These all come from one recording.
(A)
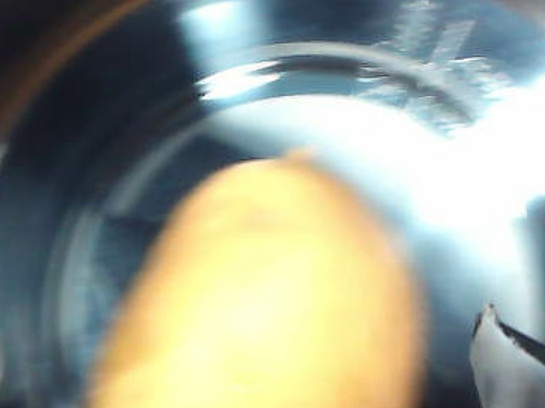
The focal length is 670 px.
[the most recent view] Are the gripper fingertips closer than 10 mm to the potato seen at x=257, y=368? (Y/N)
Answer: N.
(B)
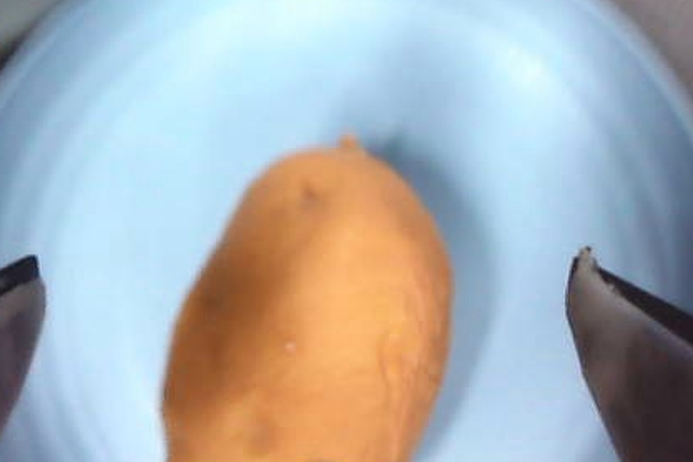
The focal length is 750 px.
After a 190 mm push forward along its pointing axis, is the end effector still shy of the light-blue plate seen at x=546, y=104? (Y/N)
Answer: N.
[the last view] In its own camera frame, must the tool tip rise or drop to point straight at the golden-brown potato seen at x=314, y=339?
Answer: down
